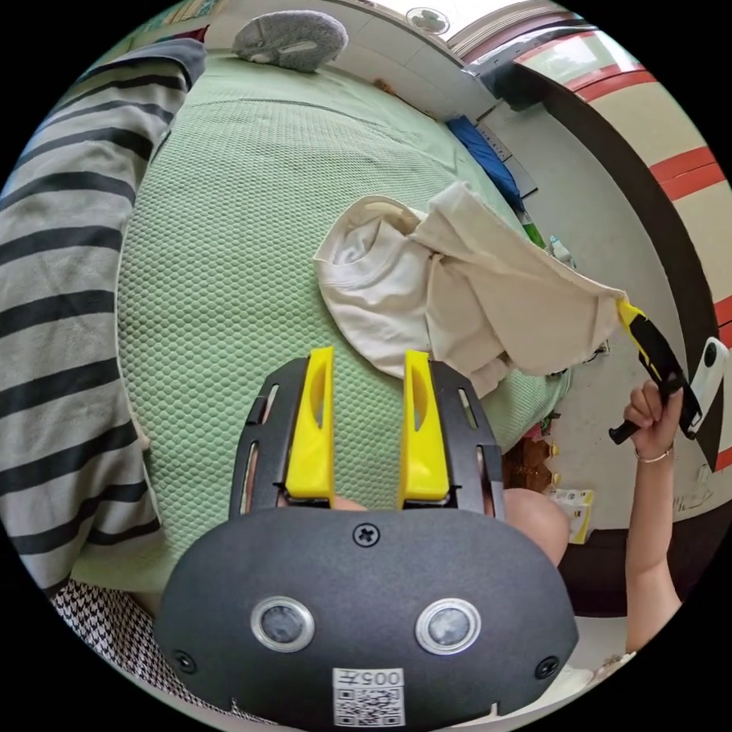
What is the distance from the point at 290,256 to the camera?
0.698ft

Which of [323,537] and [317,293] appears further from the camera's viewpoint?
[317,293]

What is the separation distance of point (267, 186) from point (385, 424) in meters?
0.313

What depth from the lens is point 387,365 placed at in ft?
0.807

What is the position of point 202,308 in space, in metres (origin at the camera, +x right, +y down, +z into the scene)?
(-0.143, -0.050, 0.163)

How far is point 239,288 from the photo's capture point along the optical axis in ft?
0.598

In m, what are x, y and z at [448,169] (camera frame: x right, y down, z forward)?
(0.258, -0.619, 0.518)

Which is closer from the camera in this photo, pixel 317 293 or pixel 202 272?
pixel 202 272

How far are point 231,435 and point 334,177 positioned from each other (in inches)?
14.13

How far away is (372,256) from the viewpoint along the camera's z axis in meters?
0.251

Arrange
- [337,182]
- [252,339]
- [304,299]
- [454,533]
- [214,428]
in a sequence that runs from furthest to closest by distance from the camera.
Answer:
[337,182]
[304,299]
[252,339]
[214,428]
[454,533]

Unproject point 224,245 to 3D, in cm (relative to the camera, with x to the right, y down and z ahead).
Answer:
(-13.9, -11.7, 17.6)

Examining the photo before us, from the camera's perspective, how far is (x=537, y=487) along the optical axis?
1.023 metres

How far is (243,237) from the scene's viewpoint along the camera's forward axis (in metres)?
0.187

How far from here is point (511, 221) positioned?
2.480 feet

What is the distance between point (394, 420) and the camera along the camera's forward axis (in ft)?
0.773

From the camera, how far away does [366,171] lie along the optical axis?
303 mm

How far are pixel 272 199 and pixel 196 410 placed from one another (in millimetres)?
241

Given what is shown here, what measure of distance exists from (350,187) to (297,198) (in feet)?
0.325

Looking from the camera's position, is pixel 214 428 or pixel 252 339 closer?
pixel 214 428

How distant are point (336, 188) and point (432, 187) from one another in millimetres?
288

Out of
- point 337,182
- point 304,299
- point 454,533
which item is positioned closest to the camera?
point 454,533

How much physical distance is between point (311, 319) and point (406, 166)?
45.0 cm
